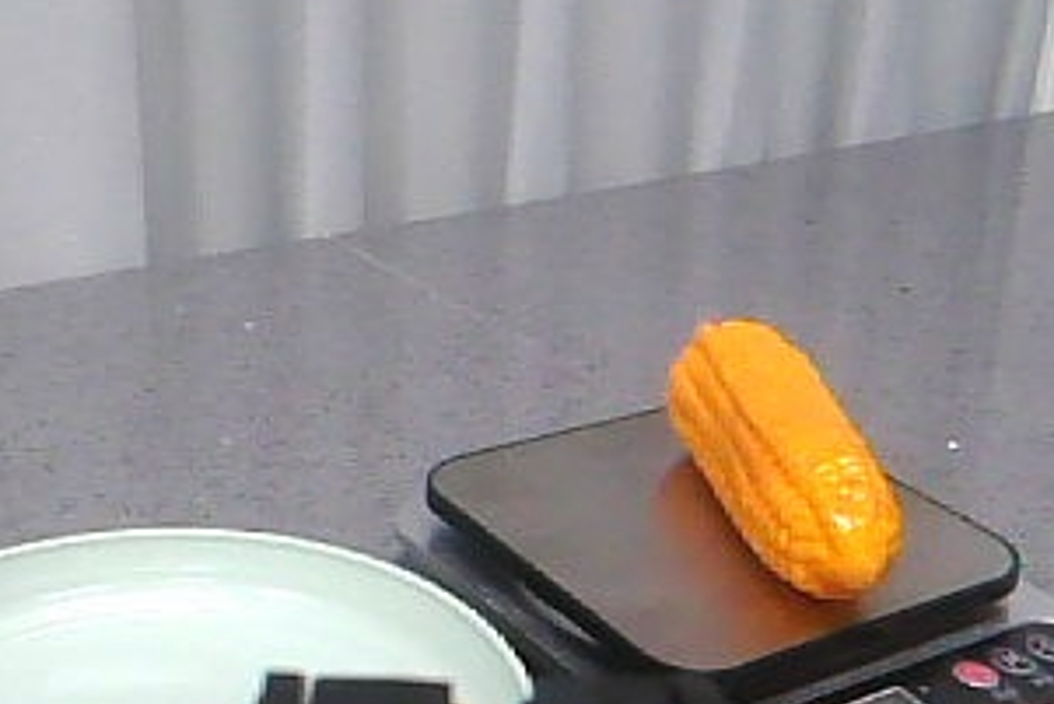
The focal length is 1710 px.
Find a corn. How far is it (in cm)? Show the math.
Position in the image: (796, 474)
Opposite edges: (721, 499), (847, 416)
Span in pixels = √((847 − 721)² + (499 − 416)²) = 151 px
Real span ≈ 4.3 cm
Distance = focal length × real span ÷ span in pixels = 1710 × 4.3 ÷ 151 = 48.7 cm
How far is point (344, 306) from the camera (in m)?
0.789
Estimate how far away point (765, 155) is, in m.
1.063
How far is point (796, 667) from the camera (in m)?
0.452
